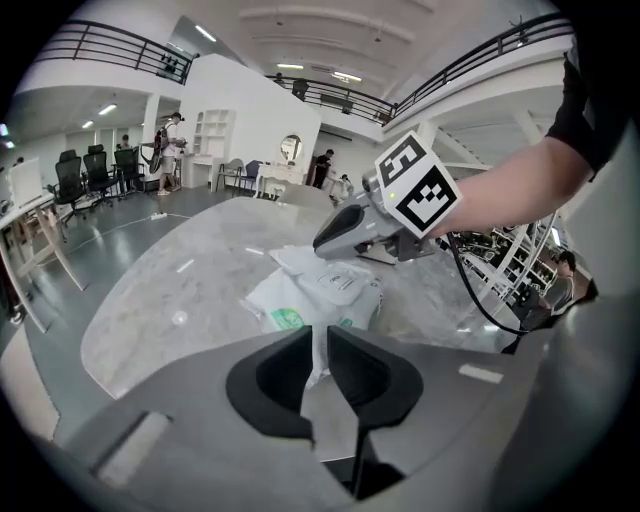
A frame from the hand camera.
If you measured straight from the surface at (241,133) to the surface at (300,150) with a ruler, what would you get (m)? -> 1.61 meters
If you measured straight from the surface at (321,175) to the surface at (262,203) with a ruler, what would you get (m)? -> 5.28 meters
If you measured straight from the surface at (241,206) to the surface at (259,169) with a ruler, what would you get (m)? -> 3.32 meters
How far back from the lens is the surface at (221,308) (m)? -> 0.15 meters
The surface at (321,175) closer than the surface at (241,206)? Answer yes or no. -> No
What distance separates the surface at (241,133) from the camera (m)? -> 2.97 meters
